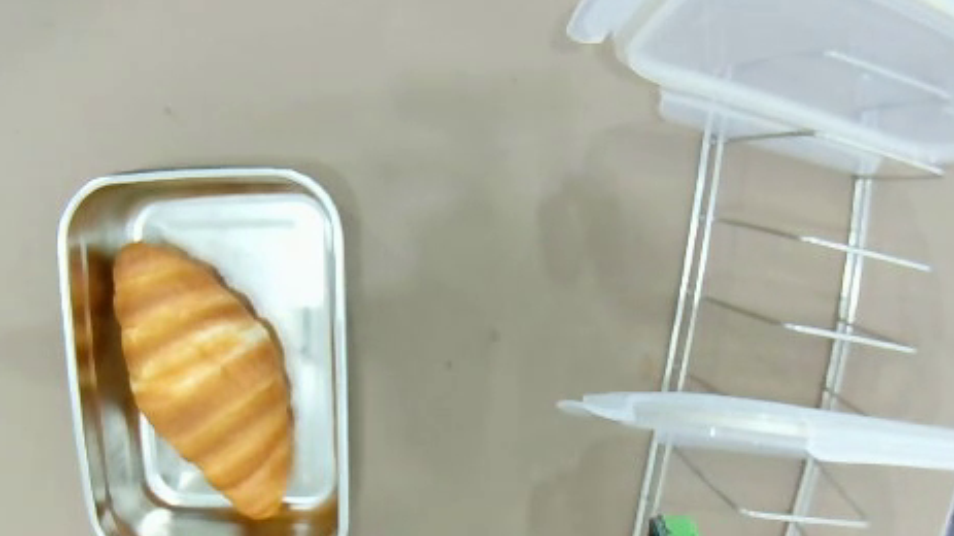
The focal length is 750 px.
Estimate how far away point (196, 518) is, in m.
0.386
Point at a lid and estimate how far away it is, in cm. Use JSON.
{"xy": [773, 23], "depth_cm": 22.3}
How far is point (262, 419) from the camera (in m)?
0.349
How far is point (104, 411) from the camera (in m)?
0.343
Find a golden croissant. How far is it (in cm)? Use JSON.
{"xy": [205, 363], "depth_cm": 32.6}
